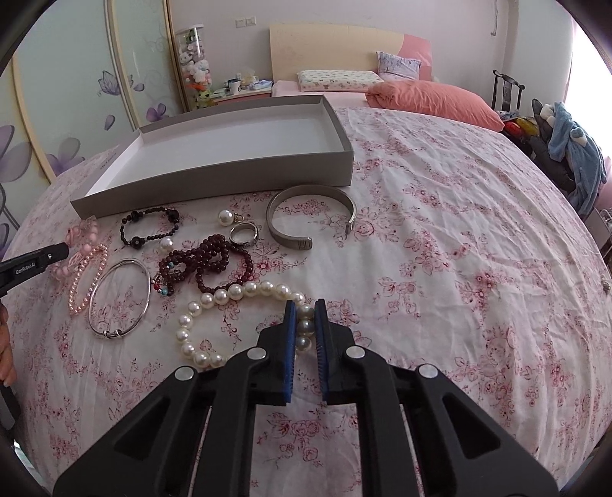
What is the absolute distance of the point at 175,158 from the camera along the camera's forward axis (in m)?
0.258

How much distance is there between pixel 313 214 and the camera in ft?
0.584

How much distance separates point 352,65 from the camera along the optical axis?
156.0cm

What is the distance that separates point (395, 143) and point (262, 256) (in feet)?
0.708

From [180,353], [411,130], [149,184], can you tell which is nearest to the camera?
[180,353]

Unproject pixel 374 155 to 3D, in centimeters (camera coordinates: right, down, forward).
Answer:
(7.4, -10.0, 23.5)

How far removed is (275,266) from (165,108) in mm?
2058

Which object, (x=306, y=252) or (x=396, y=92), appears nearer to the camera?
(x=306, y=252)

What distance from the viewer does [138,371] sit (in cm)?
10.1

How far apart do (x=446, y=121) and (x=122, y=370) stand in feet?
1.837

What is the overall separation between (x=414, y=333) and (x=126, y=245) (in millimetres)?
231

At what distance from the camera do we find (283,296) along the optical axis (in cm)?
13.1

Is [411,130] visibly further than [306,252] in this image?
Yes

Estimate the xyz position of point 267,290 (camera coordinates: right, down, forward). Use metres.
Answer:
(-0.022, 0.024, 0.134)

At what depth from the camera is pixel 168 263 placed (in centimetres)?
13.5

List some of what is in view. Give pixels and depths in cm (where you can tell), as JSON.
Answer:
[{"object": "thin silver bangle", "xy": [119, 296]}, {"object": "dark red bead strand", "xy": [214, 264]}, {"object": "black bead bracelet", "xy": [149, 228]}, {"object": "wide brushed-metal cuff", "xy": [312, 214], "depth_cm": 17.7}, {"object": "large white pearl bracelet", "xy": [237, 293]}, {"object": "silver ring", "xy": [245, 233]}]

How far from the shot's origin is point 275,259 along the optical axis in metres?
0.152

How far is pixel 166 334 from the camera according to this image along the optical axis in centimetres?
11.8
